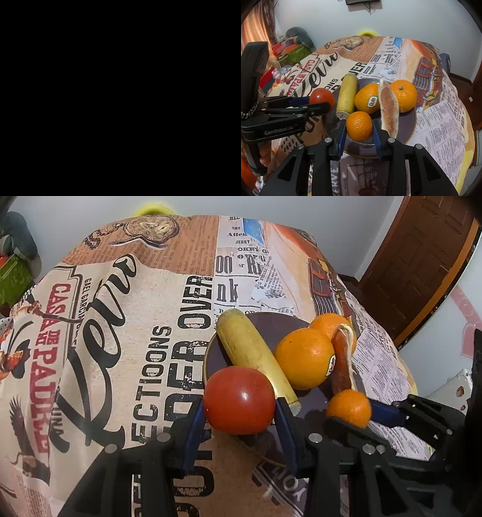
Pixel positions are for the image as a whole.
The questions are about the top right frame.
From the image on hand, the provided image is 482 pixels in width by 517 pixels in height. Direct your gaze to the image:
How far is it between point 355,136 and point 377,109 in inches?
2.79

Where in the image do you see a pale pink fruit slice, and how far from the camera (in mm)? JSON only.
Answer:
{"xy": [389, 108], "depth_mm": 138}

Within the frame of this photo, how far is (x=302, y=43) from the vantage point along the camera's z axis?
1078 mm

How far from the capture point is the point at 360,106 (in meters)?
0.161

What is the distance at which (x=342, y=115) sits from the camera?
165 mm

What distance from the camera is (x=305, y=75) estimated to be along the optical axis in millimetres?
322

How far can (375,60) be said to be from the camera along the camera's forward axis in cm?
33.6

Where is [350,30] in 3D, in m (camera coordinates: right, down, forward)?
(-0.137, -0.903, 0.993)

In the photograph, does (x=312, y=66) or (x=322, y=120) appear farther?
(x=312, y=66)

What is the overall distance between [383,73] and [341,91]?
0.160 meters

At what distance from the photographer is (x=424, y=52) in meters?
0.298

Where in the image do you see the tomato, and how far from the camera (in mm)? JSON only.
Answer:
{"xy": [322, 99], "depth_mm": 144}

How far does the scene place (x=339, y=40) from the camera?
0.436 meters

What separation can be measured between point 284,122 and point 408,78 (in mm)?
287

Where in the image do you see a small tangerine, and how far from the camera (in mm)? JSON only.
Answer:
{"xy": [359, 126], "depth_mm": 101}

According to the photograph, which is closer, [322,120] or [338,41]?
[322,120]

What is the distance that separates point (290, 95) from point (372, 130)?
279 millimetres

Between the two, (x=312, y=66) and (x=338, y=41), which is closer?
(x=312, y=66)

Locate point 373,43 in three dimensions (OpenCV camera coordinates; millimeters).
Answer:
(60, -279, 415)

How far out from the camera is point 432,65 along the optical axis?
0.266 m
